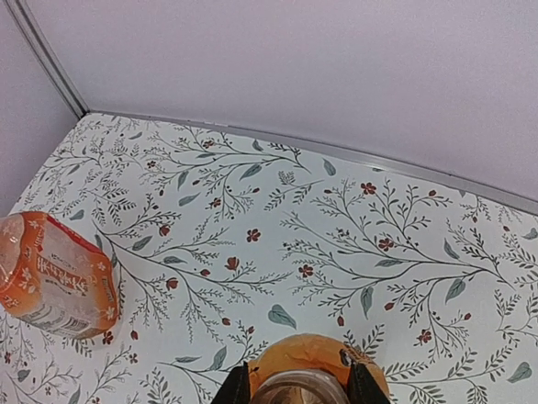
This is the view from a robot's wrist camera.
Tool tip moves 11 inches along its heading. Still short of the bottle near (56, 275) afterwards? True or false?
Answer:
false
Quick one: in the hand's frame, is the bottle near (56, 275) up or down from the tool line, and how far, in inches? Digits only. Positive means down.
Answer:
2.3
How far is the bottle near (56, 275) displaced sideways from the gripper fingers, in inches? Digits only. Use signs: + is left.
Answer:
8.8
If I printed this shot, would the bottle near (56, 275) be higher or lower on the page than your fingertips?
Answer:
higher
